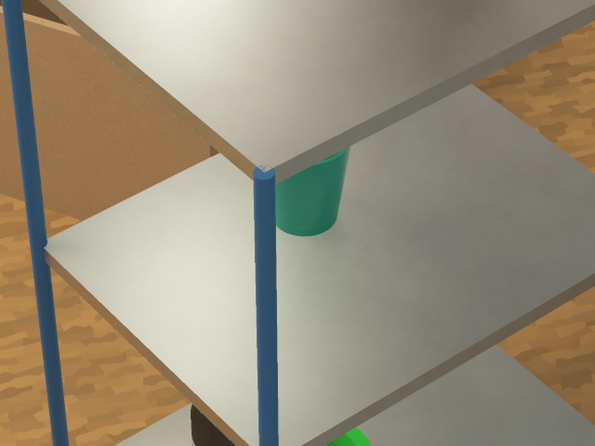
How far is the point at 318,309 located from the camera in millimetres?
1566

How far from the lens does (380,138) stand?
5.605 ft

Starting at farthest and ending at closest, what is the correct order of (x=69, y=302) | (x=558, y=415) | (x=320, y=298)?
(x=69, y=302) → (x=558, y=415) → (x=320, y=298)

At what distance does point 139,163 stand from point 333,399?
1.697 feet

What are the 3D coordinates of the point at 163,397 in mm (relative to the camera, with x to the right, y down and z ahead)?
(-115, 149, 1873)

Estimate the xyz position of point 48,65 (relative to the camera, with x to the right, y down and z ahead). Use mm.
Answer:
(-220, -139, 1932)

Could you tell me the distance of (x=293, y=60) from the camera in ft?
4.477

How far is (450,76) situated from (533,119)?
2.665ft

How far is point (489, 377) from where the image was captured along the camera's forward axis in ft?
6.136

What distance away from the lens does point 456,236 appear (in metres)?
1.623

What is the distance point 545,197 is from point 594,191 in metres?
0.038

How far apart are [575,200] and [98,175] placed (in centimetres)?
51.9

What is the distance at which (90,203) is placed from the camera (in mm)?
2022

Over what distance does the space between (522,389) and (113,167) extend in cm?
42.3

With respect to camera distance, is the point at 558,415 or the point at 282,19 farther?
the point at 558,415

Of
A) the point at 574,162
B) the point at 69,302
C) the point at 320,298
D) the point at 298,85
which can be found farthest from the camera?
the point at 69,302

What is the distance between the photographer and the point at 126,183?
1.983m

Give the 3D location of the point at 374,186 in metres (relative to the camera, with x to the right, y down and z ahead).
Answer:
(0.058, -0.028, 1.666)

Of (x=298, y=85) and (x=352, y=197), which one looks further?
(x=352, y=197)

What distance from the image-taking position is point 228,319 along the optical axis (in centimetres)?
155.9

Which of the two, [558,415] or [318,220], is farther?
[558,415]

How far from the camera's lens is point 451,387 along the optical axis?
1861mm

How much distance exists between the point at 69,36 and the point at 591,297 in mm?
520
